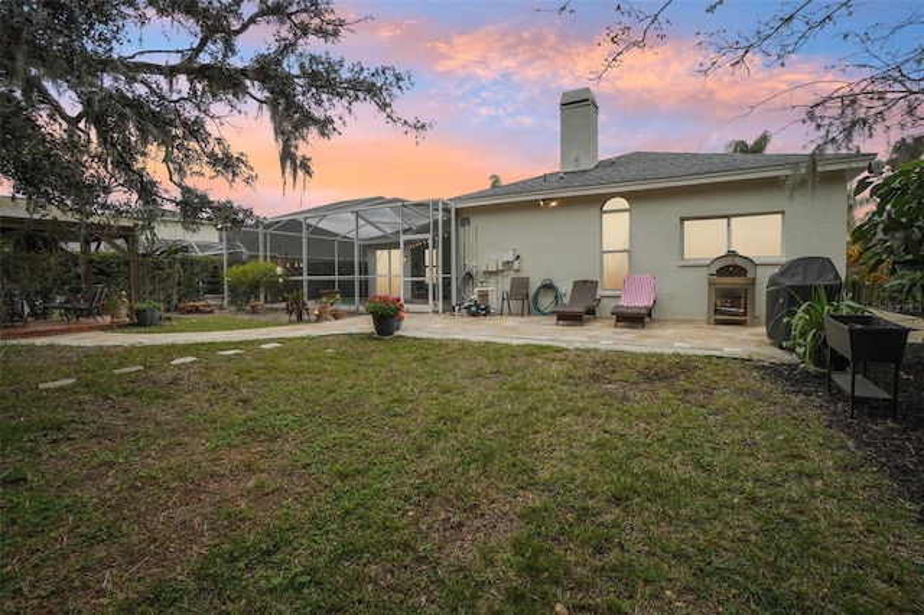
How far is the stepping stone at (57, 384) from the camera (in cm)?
453.5
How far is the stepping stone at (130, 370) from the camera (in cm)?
508.6
